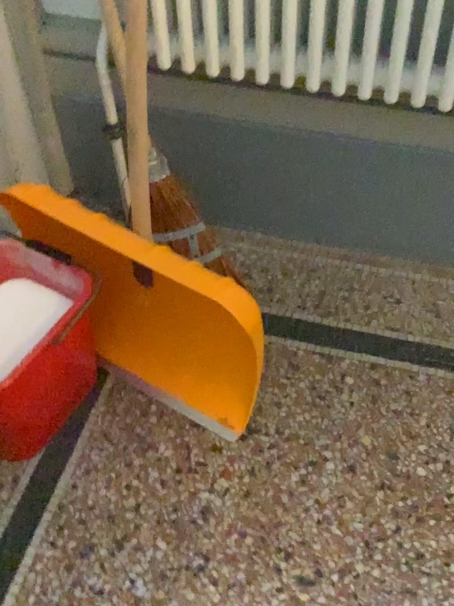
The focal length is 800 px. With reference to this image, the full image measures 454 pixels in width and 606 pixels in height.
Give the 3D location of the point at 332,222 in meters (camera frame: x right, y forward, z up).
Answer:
(0.23, 1.70, 0.17)

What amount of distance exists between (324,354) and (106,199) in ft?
2.11

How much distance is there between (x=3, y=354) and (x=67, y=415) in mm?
193

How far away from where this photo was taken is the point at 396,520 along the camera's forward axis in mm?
1339

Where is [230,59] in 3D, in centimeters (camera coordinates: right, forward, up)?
(1, 142, 43)

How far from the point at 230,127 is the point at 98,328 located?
1.57 feet

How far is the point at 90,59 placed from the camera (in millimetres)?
1617

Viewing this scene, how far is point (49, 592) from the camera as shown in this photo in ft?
4.26

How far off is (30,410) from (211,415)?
33cm

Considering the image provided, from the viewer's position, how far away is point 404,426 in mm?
1461

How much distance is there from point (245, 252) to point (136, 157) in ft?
1.52

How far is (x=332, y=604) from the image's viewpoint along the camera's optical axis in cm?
125

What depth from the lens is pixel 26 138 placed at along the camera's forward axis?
169 centimetres

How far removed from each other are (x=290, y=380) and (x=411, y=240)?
0.41 m

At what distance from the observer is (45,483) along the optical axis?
1430 mm

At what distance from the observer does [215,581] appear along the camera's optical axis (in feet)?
4.24

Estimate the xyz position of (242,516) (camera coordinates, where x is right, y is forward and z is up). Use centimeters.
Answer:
(3, 136, -37)

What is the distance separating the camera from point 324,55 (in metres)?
1.37
